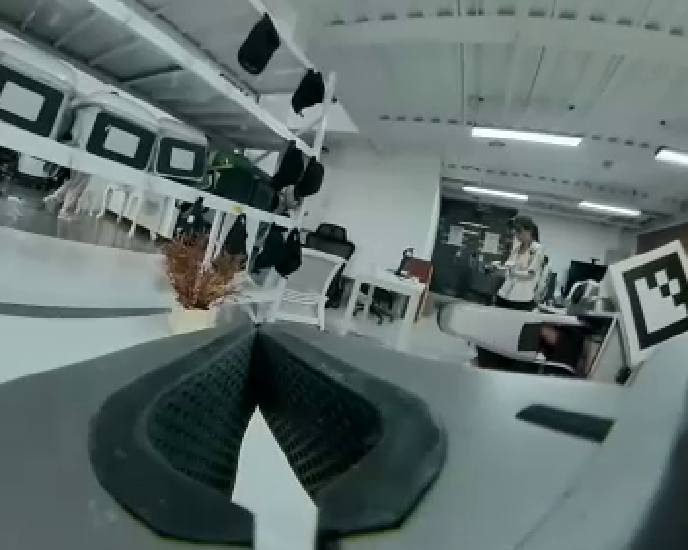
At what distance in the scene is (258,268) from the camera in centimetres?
136.8

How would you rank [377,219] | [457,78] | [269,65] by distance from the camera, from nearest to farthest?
[269,65], [457,78], [377,219]

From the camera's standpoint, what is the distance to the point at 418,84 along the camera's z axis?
9.621ft

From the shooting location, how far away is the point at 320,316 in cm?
204.5

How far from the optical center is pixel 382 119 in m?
3.97

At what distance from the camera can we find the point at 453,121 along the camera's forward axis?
367.8cm

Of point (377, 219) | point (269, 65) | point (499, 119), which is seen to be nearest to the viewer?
point (269, 65)

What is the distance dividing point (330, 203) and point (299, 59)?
11.908ft

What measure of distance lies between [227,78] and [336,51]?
162.3 cm

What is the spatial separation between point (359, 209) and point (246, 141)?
3.40 metres

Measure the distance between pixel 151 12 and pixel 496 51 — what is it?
277.8 centimetres

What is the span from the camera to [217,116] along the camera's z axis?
1181 mm

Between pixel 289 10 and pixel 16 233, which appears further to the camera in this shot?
pixel 289 10

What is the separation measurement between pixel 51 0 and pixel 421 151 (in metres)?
5.17

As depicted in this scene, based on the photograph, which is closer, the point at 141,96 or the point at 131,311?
the point at 131,311

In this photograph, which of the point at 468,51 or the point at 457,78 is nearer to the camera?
the point at 468,51

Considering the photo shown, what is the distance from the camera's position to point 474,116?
342.1 cm

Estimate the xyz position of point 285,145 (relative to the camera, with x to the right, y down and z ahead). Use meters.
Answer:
(-0.300, -0.710, 1.501)

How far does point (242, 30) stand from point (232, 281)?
3.885 ft

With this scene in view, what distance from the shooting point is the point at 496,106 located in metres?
3.07

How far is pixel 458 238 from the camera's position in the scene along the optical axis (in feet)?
18.78

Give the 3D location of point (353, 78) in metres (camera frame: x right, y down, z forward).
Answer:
(0.238, -2.227, 2.994)

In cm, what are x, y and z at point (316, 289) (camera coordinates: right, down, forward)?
(-17.9, 10.1, 204.4)
